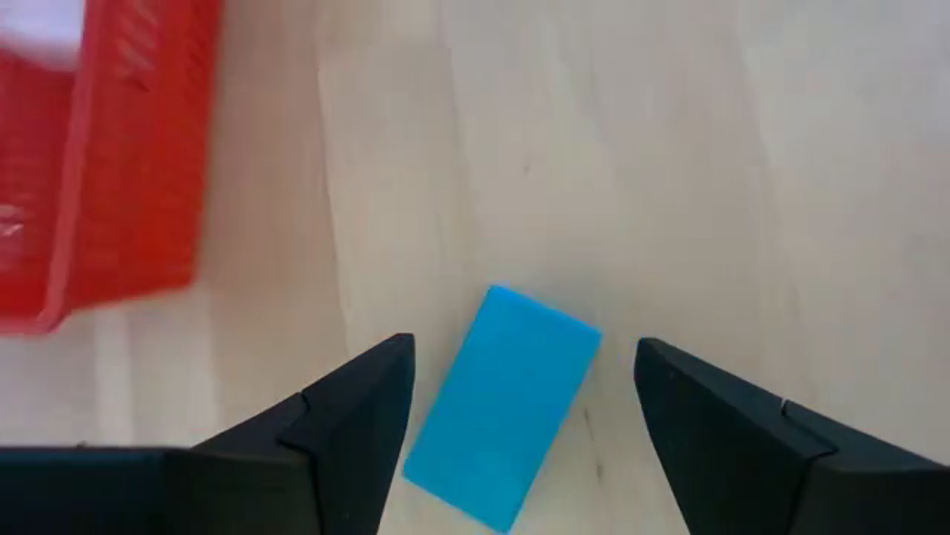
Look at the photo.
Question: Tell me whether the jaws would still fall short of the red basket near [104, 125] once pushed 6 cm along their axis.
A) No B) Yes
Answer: A)

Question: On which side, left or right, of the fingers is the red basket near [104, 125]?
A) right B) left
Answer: B)

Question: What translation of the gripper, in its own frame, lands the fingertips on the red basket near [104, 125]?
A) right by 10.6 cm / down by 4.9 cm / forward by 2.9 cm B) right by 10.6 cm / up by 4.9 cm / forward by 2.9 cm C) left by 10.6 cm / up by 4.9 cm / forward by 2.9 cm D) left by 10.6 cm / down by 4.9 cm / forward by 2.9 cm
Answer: C)

